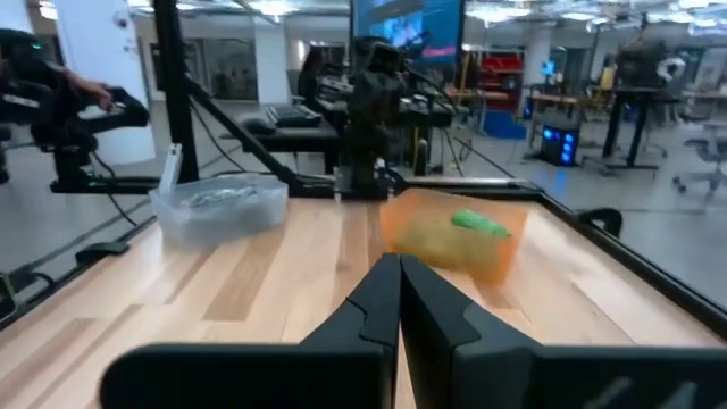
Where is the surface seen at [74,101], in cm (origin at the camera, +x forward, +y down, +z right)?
(71.4, -20.4, -56.7)

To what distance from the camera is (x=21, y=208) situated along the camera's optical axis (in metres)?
3.06

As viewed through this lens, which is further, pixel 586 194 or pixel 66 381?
pixel 586 194

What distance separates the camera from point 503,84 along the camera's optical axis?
16.820 feet

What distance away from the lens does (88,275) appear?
46.3cm

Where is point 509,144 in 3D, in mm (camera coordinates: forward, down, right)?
(5300, -882, 2107)

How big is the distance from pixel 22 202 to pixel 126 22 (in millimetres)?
1956

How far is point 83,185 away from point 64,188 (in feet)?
0.12

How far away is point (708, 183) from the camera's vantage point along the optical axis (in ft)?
13.73

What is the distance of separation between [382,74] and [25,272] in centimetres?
51.7

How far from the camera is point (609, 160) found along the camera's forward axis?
192.73 inches

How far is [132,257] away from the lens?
1.673 ft

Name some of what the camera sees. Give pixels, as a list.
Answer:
- clear bin [223, 216]

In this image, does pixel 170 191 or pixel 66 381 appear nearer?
pixel 66 381

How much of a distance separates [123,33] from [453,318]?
462.3 cm

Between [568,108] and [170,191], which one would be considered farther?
[568,108]

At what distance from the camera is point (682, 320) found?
0.40 metres

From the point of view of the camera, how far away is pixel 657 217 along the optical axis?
10.652ft
